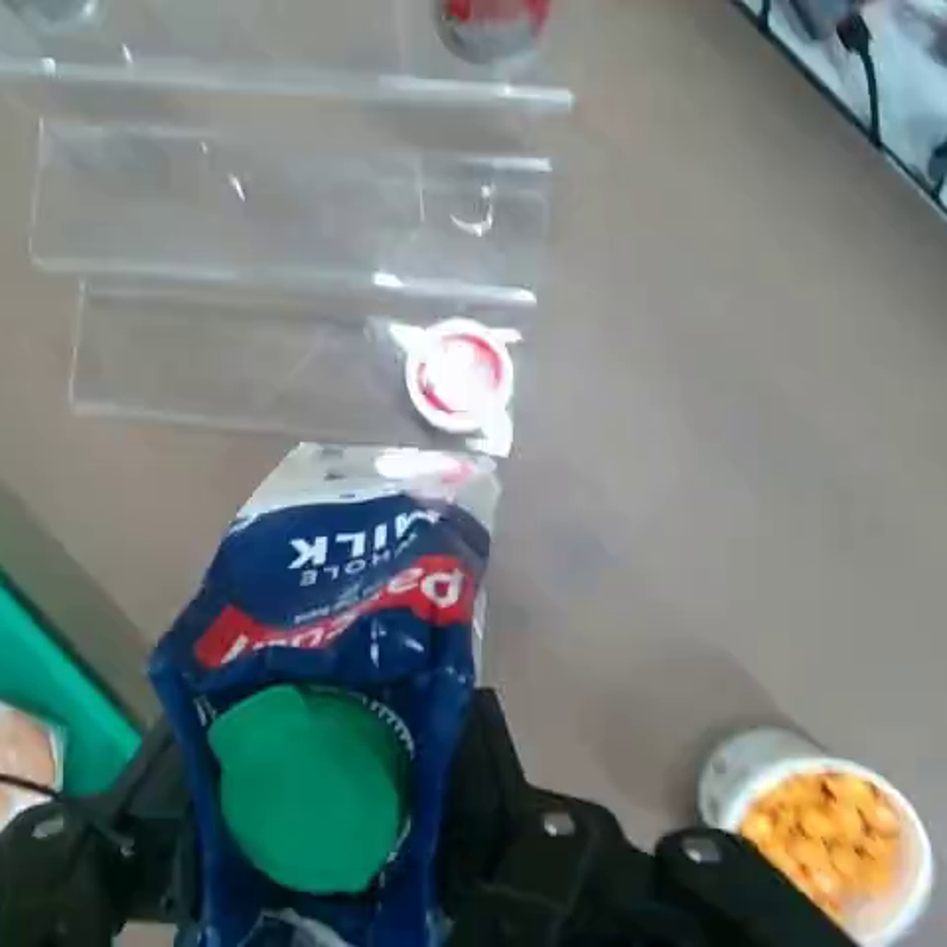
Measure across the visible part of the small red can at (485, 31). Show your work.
Physical span ≈ 4.1 cm
Endpoints: (442, 31), (539, 31)
Apparent span = 539 - 442 = 97 px
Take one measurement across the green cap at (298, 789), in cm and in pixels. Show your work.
Physical span ≈ 2.4 cm
Endpoints: (219, 789), (403, 789)
Apparent span = 403 - 219 = 184 px
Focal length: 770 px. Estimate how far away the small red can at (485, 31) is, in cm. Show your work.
Depth = focal length * physical span / apparent span = 770 * 4.1 / 97 = 32.5 cm
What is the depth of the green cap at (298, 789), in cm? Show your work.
Depth = focal length * physical span / apparent span = 770 * 2.4 / 184 = 10.0 cm
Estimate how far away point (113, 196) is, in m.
0.513
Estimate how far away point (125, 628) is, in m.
0.534
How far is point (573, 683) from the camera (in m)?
0.507
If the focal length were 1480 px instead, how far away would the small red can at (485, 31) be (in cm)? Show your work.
Depth = focal length * physical span / apparent span = 1480 * 4.1 / 97 = 62.6 cm
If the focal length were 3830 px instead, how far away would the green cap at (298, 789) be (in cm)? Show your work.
Depth = focal length * physical span / apparent span = 3830 * 2.4 / 184 = 50.0 cm
